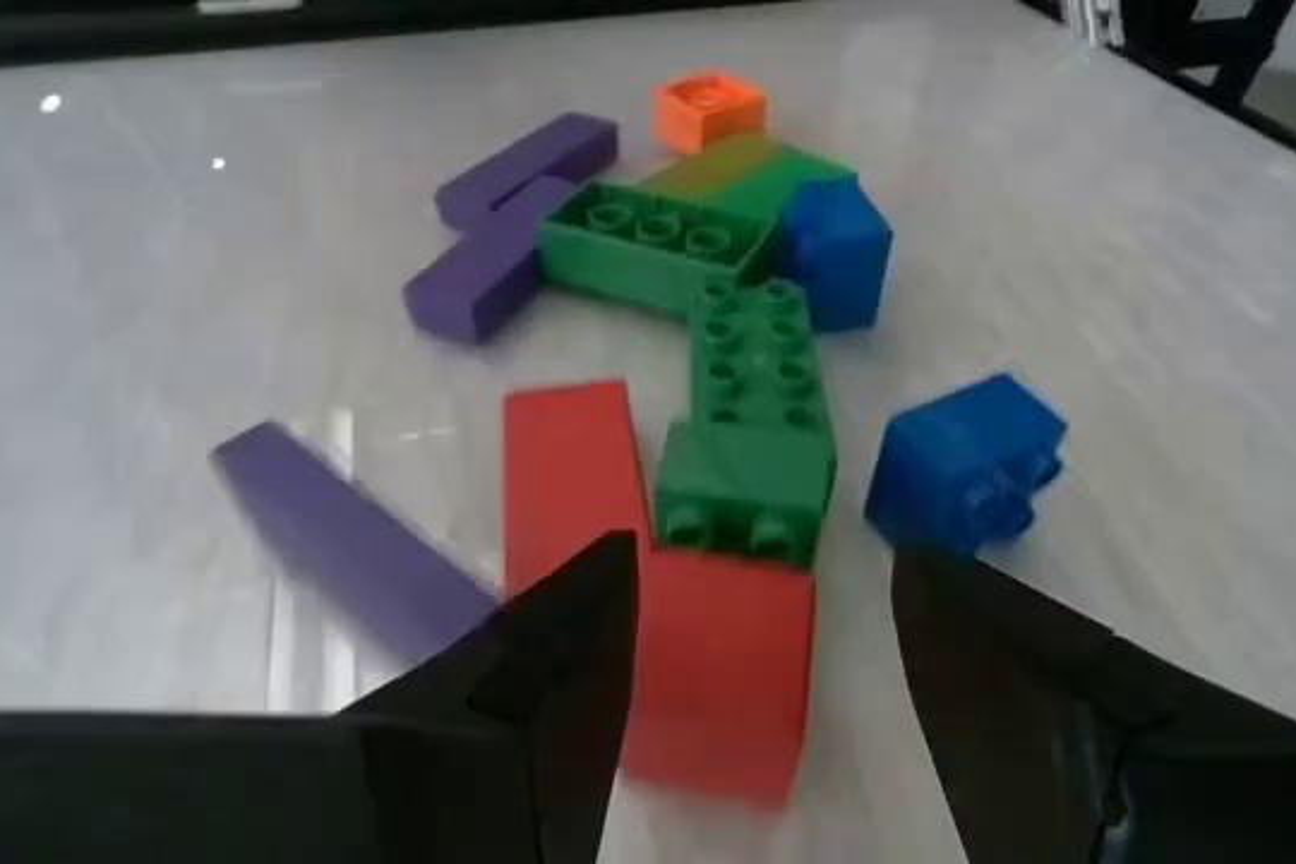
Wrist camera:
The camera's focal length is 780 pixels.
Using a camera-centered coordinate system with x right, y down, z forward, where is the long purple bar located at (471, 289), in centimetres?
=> -5.8, -4.3, 22.1
